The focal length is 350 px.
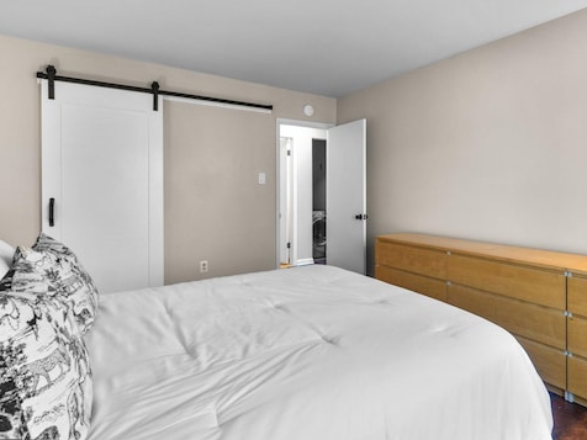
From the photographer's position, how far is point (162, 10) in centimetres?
250

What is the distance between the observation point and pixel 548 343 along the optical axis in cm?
200

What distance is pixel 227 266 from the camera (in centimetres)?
406

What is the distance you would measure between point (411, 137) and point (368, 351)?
2846 millimetres

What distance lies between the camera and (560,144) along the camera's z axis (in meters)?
2.31

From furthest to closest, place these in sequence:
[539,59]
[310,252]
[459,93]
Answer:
[310,252] → [459,93] → [539,59]

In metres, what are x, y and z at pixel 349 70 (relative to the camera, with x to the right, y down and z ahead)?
(0.58, -1.52, 3.49)

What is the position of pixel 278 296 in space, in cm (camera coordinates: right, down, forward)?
(-7, 40, 189)

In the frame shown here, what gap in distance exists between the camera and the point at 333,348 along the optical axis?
4.10 ft

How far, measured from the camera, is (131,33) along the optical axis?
289 centimetres

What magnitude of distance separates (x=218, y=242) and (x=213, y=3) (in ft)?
7.78

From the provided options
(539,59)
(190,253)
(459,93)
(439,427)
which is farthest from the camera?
(190,253)

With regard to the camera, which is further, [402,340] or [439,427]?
[402,340]

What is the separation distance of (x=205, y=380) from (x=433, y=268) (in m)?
2.12

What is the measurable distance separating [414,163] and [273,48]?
5.72ft

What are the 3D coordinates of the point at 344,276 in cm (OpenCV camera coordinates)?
(33, 35, 220)

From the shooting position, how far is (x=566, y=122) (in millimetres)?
2273

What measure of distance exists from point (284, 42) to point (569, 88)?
217 cm

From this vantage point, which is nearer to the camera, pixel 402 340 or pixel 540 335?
pixel 402 340

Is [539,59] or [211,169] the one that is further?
[211,169]

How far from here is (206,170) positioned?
12.8ft

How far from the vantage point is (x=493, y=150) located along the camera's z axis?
2761 mm

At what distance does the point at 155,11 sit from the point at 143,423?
102 inches
